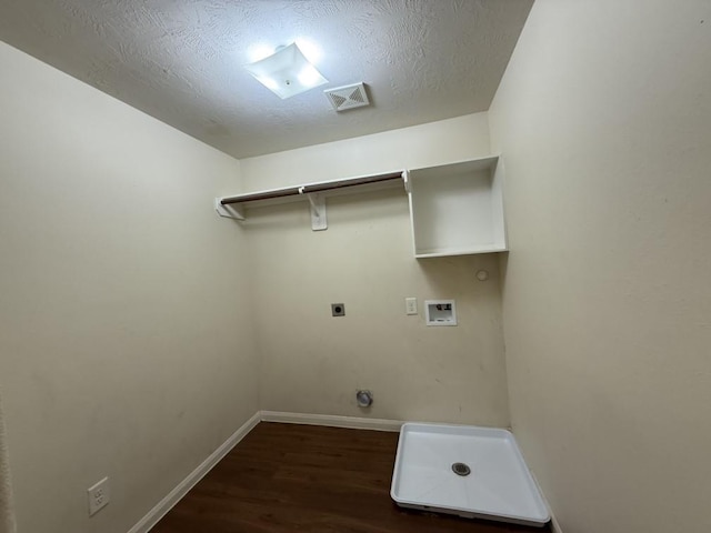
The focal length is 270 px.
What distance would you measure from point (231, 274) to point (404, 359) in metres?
1.49

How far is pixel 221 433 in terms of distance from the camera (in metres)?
1.92

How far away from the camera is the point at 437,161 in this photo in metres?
1.92

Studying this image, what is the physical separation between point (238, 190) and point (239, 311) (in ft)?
3.32

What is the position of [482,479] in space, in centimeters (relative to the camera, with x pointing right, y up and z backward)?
(71, -119, -151)

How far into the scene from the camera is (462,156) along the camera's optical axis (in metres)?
1.88

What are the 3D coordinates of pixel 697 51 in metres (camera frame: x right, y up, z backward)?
(0.59, 0.37, -0.47)

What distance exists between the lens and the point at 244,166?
2311mm

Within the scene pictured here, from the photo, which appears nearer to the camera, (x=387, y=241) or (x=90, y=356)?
(x=90, y=356)

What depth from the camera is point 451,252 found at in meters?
1.71

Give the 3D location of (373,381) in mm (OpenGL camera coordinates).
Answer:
(141, -886, -2078)

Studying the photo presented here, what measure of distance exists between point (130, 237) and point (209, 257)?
53 cm

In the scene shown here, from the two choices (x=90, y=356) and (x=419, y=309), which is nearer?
(x=90, y=356)

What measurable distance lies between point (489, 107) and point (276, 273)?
1953mm

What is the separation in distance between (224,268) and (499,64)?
2.13m

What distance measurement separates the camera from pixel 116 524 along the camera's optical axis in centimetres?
126

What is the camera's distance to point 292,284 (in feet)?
7.29

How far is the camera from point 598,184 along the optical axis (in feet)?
2.48

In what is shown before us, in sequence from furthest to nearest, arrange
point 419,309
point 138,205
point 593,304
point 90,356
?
point 419,309 → point 138,205 → point 90,356 → point 593,304

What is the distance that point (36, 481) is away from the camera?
1022 mm

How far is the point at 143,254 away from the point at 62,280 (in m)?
0.36

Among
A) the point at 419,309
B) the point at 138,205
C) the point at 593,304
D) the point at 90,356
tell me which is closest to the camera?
the point at 593,304

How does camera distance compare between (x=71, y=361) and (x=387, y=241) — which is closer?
(x=71, y=361)
